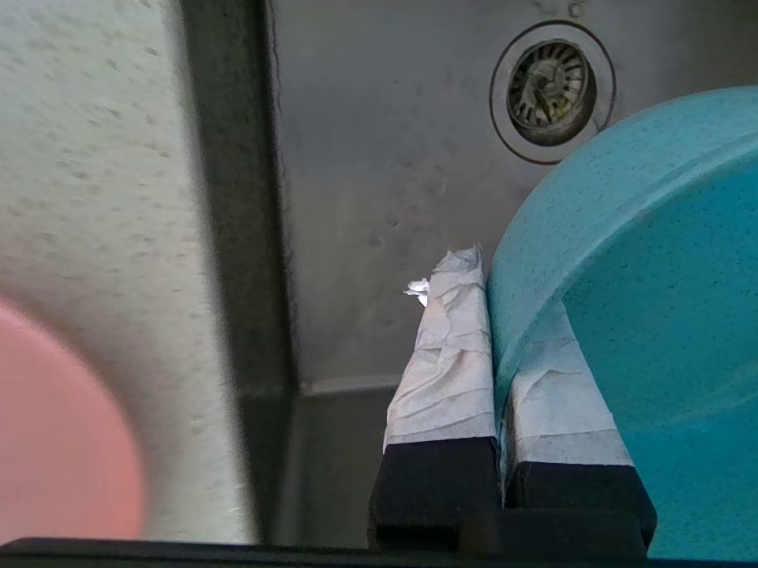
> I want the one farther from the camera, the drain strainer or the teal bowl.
The drain strainer.
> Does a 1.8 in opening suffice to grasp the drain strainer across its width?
No.
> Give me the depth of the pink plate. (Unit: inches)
8.3 in.
